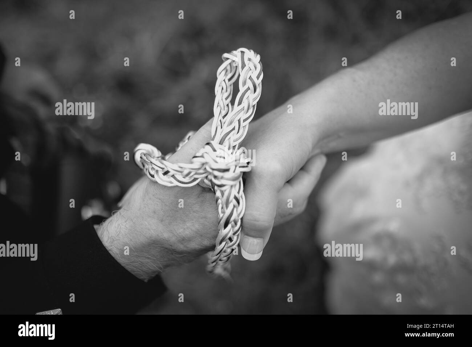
Operator: How far is the rope knot from me, looking through this camera?
A) 1.399 m
B) 0.752 m
C) 2.601 m
D) 0.405 m
Robot: D
Operator: Tell me if the point at (235, 215) is nearer to the camera than 0.9 m.
A) Yes
B) No
Robot: A
Operator: I'd like to know the distance between the point at (235, 215) and the rope knot located at (217, 152).
A) 0.107 m
B) 0.058 m
Robot: B
Operator: Does the point at (243, 228) appear closer to the camera than the point at (423, 57) in this picture?
A) No
B) Yes
Robot: B
Operator: Quick check: how far is the point at (378, 83) from the point at (423, 57)?
A) 0.018 m
B) 0.063 m
C) 0.027 m
D) 0.041 m
Robot: B
Operator: What's the z-distance of the point at (378, 83) from the camera?
A) 0.548 m
B) 0.280 m
C) 2.090 m
D) 1.070 m
Robot: A
